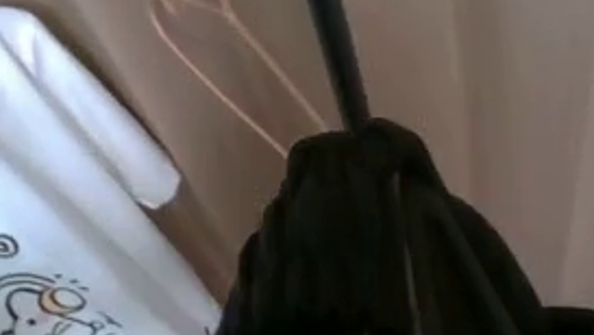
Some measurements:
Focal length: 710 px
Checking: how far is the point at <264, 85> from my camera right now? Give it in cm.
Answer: Around 73.5 cm
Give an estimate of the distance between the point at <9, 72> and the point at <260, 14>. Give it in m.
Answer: Around 0.226 m
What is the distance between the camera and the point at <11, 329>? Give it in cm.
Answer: Around 74.5 cm
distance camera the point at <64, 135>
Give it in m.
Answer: Around 0.688 m
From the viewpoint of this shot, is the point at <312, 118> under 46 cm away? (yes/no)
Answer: No
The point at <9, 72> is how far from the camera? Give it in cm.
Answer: Around 63.2 cm
